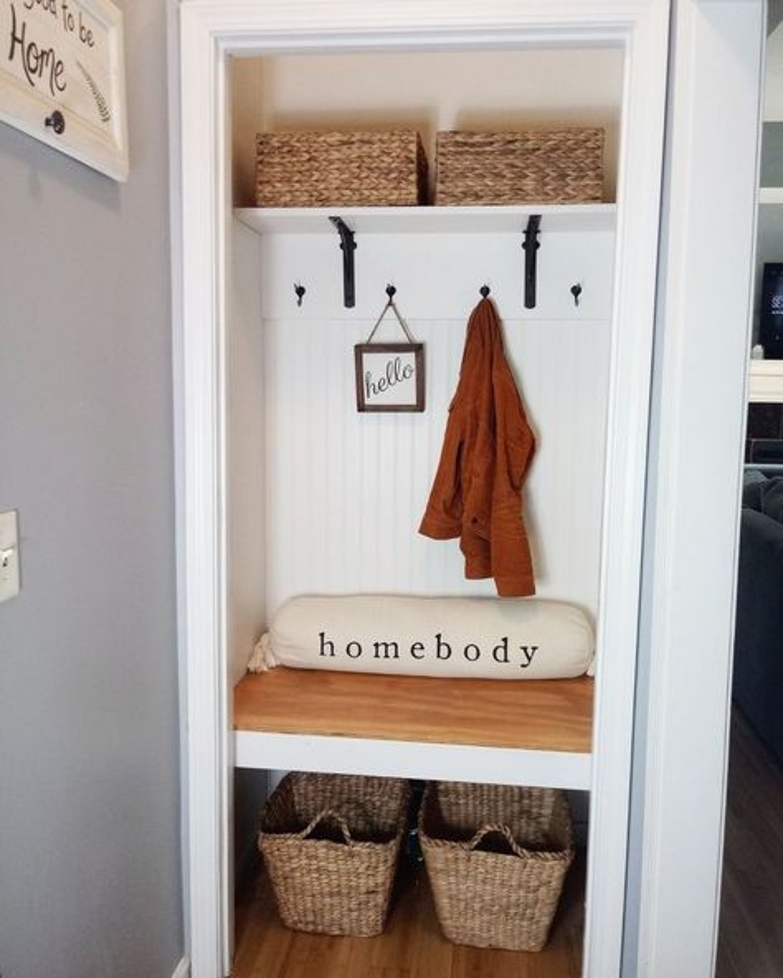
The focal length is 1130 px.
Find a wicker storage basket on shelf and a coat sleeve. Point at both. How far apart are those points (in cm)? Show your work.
Wicker storage basket on shelf: at (341, 169), depth: about 233.2 cm
Coat sleeve: at (511, 491), depth: about 243.6 cm
Offset across the image: about 75.8 cm
Depth offset = 243.6 - 233.2 = 10.4 cm
Straight-line distance = sqrt(offset across the image^2 + depth offset^2) = sqrt(75.8^2 + 10.4^2) = 76.5 cm
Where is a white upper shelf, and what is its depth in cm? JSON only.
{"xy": [430, 220], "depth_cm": 238.6}
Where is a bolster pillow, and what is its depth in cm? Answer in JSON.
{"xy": [430, 638], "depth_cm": 246.3}
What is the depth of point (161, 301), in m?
2.084
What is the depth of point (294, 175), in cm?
235.0
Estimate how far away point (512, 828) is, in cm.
255.6
